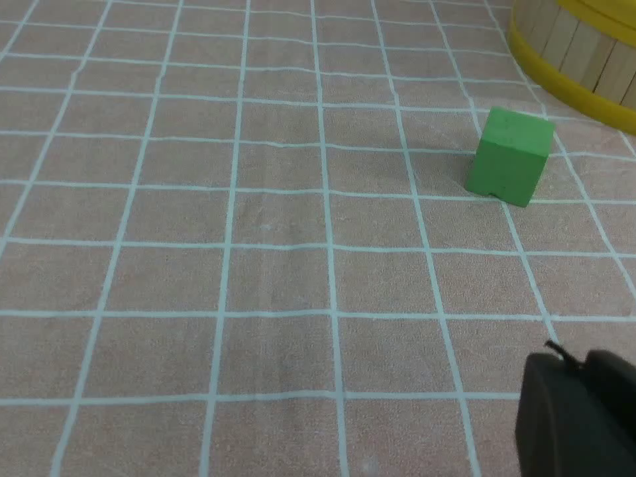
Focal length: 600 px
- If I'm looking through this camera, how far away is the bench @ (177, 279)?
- 274 mm
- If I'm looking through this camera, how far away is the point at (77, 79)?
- 377 mm
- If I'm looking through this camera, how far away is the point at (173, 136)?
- 347 mm
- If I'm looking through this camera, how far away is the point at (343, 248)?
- 295 mm
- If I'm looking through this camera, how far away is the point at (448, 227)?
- 311 mm
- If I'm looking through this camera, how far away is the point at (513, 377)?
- 247 mm
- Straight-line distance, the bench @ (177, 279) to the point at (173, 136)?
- 108 mm
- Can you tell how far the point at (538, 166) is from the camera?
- 307 mm
